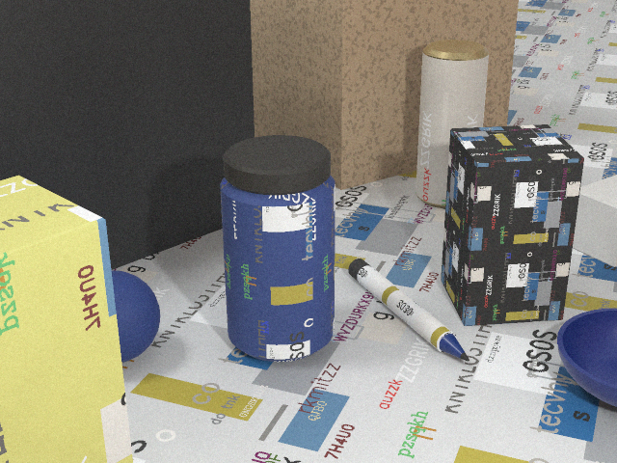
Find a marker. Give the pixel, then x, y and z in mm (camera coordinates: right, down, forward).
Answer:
[407,309], at (65, 51, 590)

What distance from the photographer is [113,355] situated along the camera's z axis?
36.4 cm

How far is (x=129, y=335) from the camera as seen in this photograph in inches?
20.87

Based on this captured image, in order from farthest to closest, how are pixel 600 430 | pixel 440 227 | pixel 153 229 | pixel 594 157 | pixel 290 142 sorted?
pixel 594 157
pixel 440 227
pixel 153 229
pixel 290 142
pixel 600 430

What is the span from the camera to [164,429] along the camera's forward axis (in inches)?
19.61

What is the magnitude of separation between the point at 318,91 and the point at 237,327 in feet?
1.013

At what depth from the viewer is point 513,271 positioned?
0.579 meters

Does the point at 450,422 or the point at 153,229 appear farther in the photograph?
the point at 153,229

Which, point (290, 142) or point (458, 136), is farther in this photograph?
point (458, 136)

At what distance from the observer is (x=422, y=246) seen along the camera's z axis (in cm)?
70.2

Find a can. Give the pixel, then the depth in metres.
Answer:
[447,108], 0.725 metres

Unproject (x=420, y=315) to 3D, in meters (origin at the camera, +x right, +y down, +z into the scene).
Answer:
(0.072, 0.054, 0.580)

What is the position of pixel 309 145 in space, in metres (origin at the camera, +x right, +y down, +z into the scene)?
(0.001, -0.052, 0.538)

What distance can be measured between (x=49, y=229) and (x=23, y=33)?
27.6cm

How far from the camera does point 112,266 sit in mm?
669

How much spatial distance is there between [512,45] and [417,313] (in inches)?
14.89

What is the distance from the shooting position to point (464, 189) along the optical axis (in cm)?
57.5

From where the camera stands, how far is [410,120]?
32.26 inches

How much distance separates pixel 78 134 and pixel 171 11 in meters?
0.109
